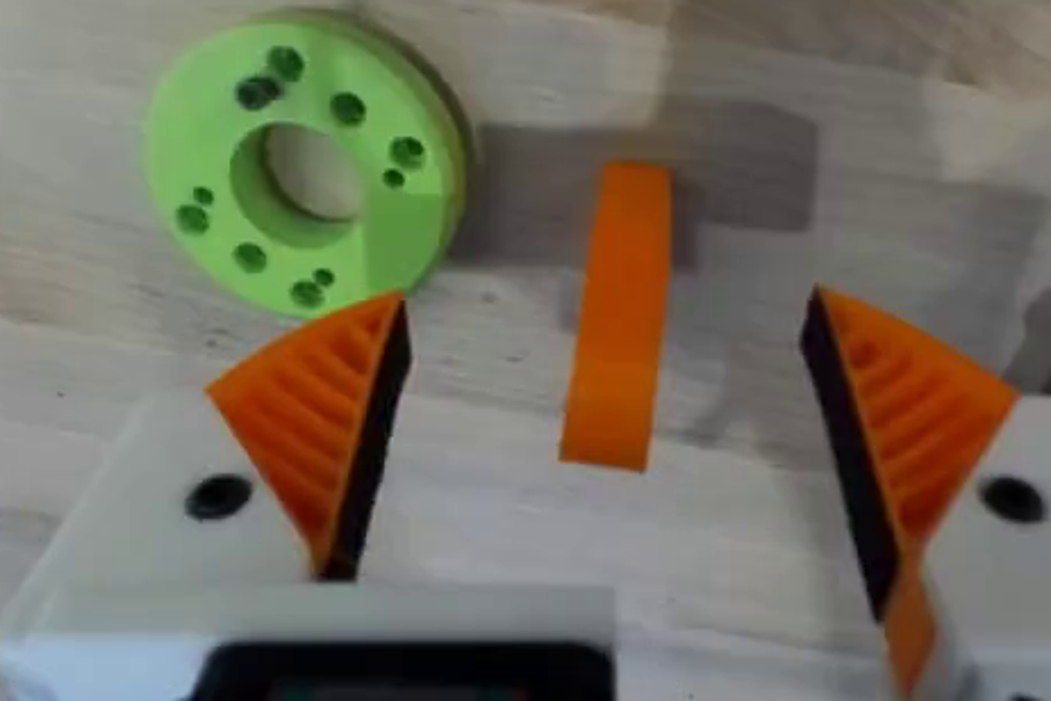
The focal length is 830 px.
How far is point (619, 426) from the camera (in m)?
0.182
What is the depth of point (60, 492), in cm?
32.3
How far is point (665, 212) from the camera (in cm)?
21.4
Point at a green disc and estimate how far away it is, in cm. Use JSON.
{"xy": [299, 67], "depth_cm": 22.3}
